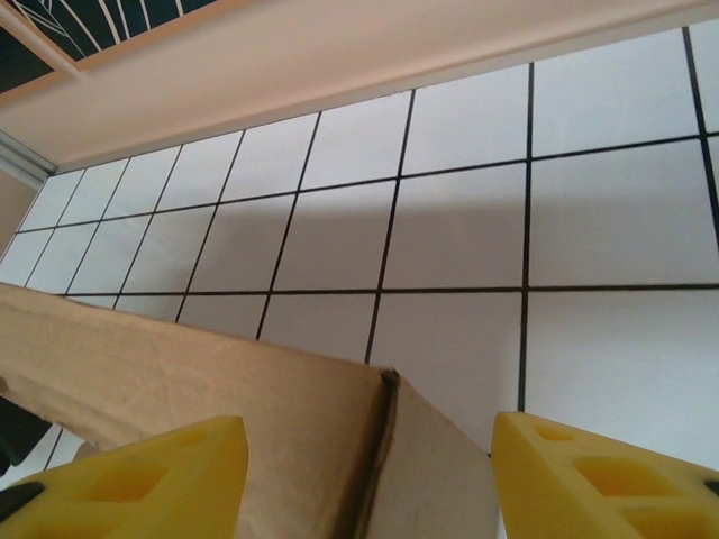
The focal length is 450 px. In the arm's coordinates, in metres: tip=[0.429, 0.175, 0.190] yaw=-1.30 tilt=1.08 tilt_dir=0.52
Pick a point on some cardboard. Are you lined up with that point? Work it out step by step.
Cardboard: at (355, 457)
Going straight down, the gripper lands at: (407, 455)
Error right in the picture ≈ -0.012 m
Error up in the picture ≈ -0.001 m
Picture right, in the arm's axes = (cos(yaw), sin(yaw)) = (cos(-1.30), sin(-1.30)) = (0.267, -0.964)
Picture up, in the arm's axes = (-sin(yaw), cos(yaw)) = (0.964, 0.267)
Move = error right × picture right + error up × picture up = -0.012 × (0.267, -0.964) + (-0.001) × (0.964, 0.267) = (-0.004, 0.011) m
New position = tip + move = (0.429, 0.175) + (-0.004, 0.011) = (0.425, 0.186) m
Distance to move = √((-0.004)² + 0.011²) = 0.012 m
Lined up (within 0.02 m)? 0.012 < 0.02, so yes
